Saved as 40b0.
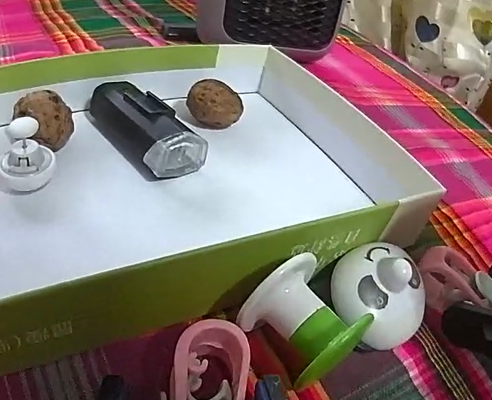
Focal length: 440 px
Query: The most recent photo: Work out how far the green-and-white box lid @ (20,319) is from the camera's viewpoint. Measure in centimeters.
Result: 9.8 cm.
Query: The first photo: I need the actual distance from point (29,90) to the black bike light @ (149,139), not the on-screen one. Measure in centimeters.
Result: 7.5 cm.
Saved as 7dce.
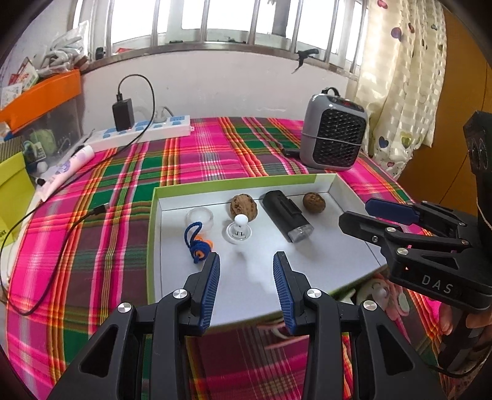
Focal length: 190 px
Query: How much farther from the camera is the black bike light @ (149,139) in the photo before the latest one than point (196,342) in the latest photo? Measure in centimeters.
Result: 6.8 cm.
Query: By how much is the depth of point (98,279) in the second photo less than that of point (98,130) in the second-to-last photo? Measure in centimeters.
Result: 7.7 cm.
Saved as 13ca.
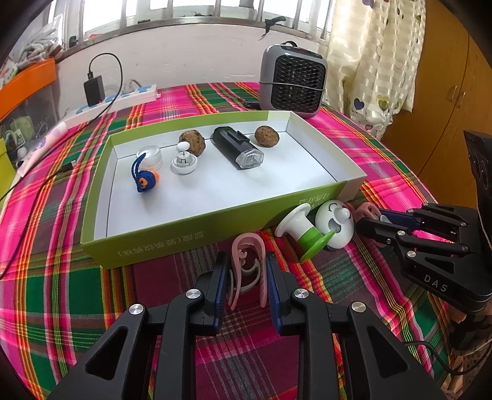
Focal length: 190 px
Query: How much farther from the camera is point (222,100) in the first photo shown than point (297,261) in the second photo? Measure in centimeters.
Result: 4.3 cm.
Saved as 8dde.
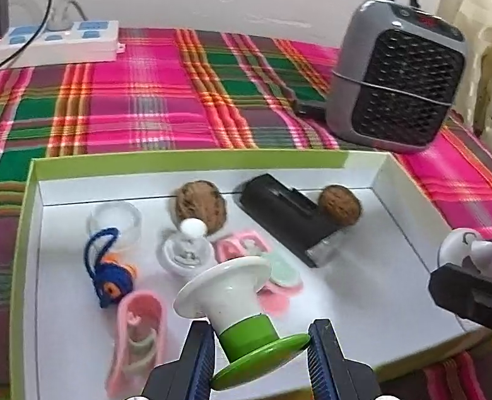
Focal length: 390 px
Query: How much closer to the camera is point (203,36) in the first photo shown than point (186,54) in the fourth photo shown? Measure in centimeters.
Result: 11.1 cm.
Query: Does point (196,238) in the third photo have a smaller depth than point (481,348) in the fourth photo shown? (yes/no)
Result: Yes.
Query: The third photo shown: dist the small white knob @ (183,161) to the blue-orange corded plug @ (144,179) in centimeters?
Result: 4.1 cm.
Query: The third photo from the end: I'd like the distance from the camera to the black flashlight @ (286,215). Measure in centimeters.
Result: 19.7 cm.
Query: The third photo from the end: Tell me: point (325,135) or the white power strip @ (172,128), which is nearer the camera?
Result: Point (325,135).
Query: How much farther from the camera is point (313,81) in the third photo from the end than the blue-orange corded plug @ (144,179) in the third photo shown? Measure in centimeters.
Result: 35.7 cm.
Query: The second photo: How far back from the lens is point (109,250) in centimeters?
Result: 16.2 cm.
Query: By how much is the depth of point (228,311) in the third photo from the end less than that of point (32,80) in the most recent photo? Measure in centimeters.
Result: 18.5 cm.
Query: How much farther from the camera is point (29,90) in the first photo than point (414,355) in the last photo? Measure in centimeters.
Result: 5.1 cm.
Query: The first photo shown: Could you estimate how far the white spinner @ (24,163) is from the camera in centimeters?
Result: 16.1 cm.
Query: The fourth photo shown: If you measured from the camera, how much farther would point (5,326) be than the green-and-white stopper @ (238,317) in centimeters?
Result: 4.3 cm.
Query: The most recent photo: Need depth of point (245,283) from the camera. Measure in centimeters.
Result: 11.6 cm.
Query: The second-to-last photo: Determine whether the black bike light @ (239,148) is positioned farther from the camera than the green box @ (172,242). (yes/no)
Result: Yes.
